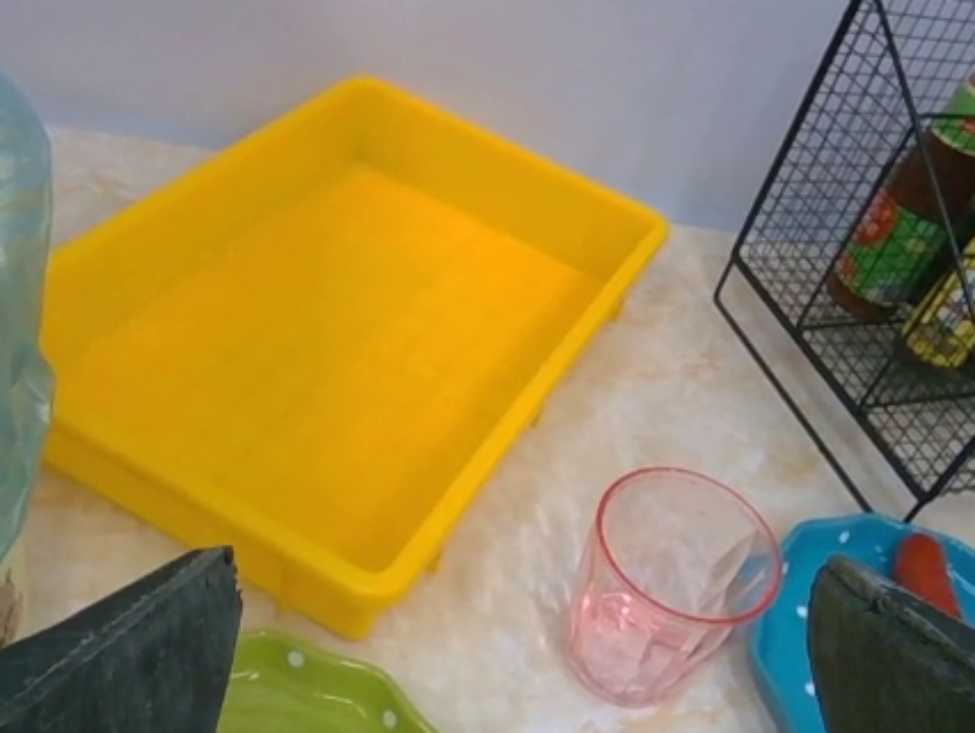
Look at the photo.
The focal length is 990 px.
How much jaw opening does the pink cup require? 107 mm
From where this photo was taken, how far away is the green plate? 417 mm
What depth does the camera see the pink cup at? 468 mm
